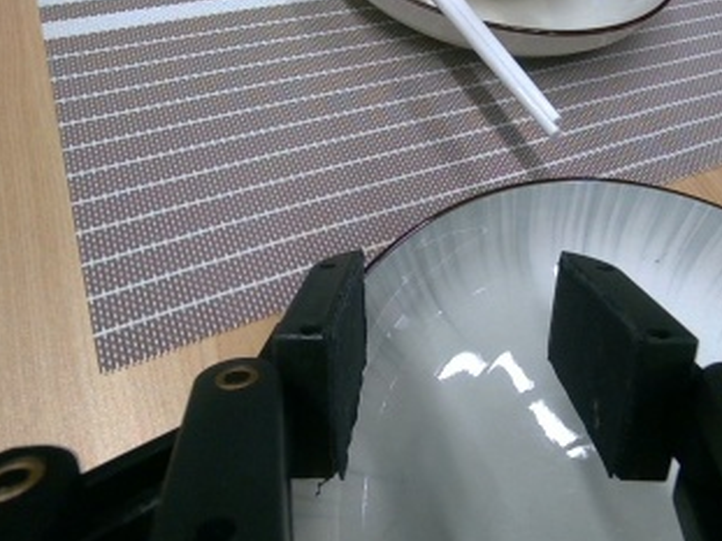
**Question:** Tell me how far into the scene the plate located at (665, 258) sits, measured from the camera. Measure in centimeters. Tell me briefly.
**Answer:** In camera coordinates, the plate located at (665, 258) has a depth of 14.9 cm.

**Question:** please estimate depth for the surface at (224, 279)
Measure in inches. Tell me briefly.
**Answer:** The estimated depth of the surface at (224, 279) from the camera is 6.6 in.

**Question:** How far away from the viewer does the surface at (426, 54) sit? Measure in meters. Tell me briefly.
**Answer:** In this image, the depth of the surface at (426, 54) is roughly 0.229 m.

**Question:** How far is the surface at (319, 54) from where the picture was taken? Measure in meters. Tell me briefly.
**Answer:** From where the picture was taken, the surface at (319, 54) is about 0.225 m away.

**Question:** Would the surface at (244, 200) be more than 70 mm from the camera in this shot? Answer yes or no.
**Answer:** Yes

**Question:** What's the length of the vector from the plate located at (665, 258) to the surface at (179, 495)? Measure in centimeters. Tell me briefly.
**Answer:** As the crow flies, the plate located at (665, 258) to the surface at (179, 495) is 15.1 cm.

